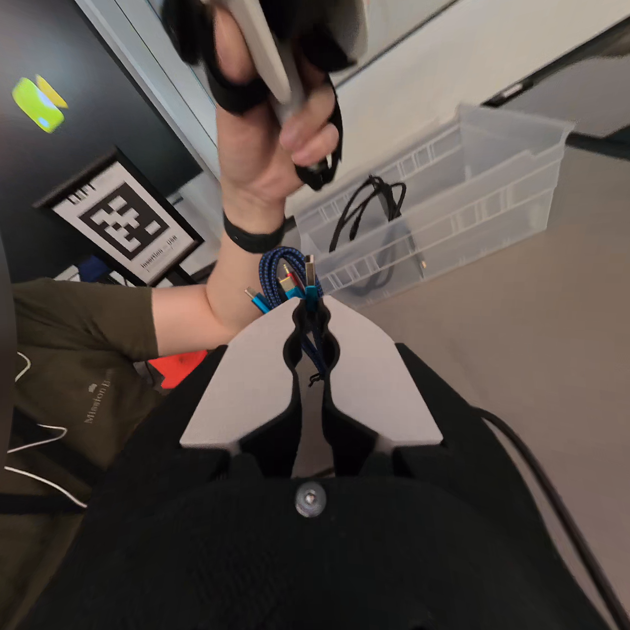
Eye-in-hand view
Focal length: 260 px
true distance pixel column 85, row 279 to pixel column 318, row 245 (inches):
62.7
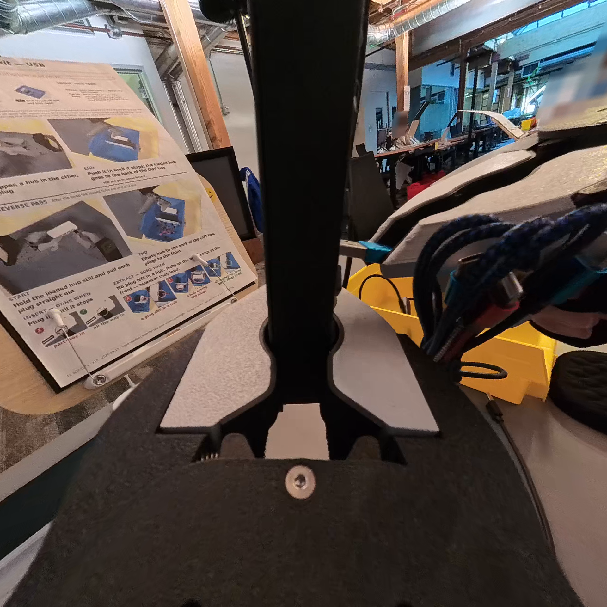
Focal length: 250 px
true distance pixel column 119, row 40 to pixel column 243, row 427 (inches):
182.7
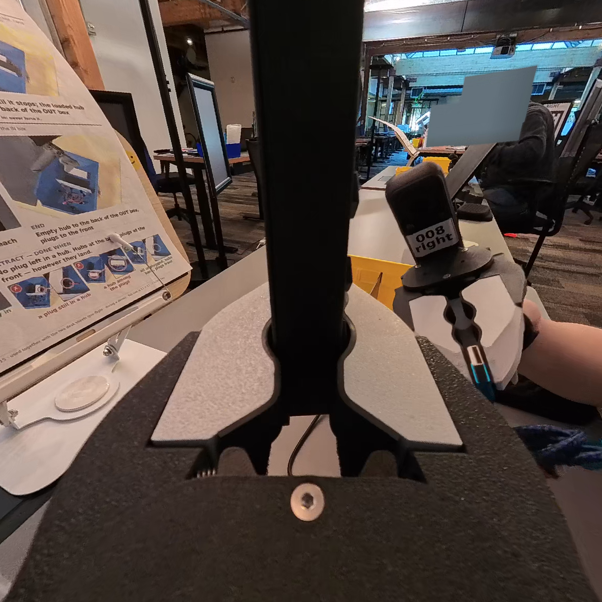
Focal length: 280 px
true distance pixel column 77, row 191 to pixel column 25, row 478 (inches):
12.5
